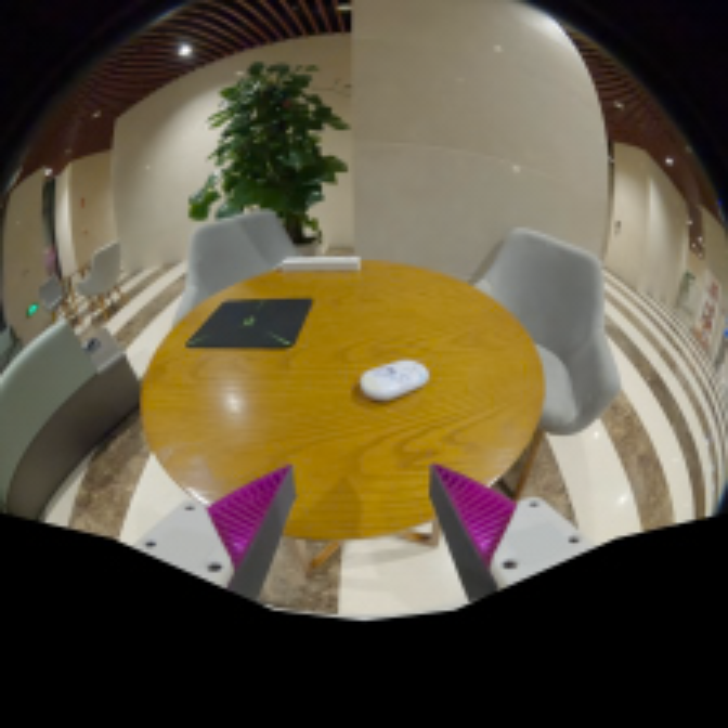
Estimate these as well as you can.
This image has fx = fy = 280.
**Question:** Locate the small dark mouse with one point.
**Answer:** not visible

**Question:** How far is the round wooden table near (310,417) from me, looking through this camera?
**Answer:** around 37.3 centimetres

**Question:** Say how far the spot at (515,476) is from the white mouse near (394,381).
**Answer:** around 109.0 centimetres

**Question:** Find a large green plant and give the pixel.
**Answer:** (271,138)

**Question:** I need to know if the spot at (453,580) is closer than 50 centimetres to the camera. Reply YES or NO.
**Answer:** NO

